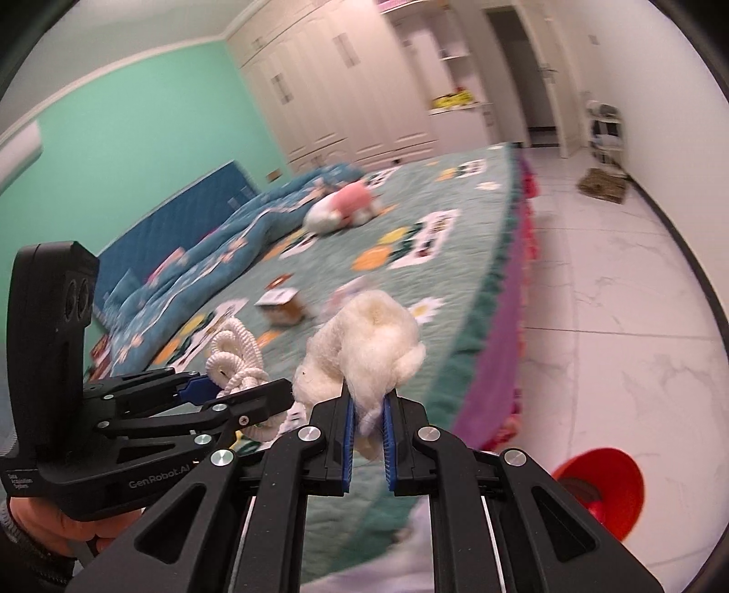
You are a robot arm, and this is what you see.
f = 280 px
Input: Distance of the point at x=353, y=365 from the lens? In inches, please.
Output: The point at x=353, y=365 sits about 4.2 inches away.
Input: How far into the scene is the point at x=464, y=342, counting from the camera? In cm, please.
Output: It's 33.9 centimetres away.
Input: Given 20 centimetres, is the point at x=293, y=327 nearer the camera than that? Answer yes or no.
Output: No.
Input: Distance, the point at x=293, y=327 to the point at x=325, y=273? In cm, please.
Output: That's roughly 18.9 centimetres.
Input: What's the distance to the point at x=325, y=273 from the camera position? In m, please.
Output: Looks like 0.681 metres.
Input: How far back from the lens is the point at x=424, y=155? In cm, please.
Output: Estimated at 202.3 centimetres.
